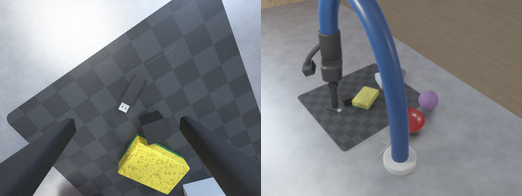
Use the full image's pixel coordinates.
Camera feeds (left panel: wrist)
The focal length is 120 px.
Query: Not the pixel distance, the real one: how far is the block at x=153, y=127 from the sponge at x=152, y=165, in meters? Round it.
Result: 0.06 m
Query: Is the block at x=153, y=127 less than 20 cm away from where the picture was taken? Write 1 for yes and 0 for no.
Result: 1
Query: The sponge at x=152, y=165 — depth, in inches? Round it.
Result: 7 in
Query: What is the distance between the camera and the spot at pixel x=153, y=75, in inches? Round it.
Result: 6 in
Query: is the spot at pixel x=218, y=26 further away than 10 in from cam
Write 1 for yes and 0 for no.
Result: 0
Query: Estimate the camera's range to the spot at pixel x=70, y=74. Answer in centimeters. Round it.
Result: 16 cm
